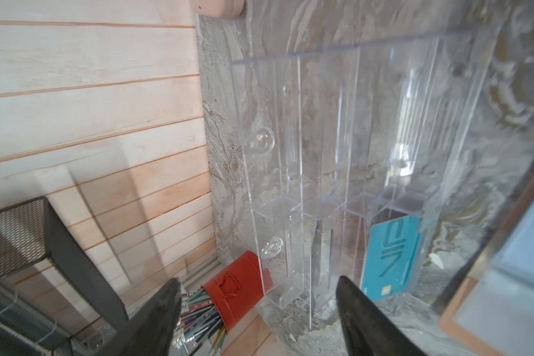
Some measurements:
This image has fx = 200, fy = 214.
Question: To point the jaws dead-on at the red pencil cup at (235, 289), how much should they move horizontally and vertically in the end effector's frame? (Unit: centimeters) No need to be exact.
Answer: left by 5 centimeters; down by 26 centimeters

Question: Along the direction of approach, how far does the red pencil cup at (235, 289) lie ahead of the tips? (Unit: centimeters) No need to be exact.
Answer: about 19 centimeters

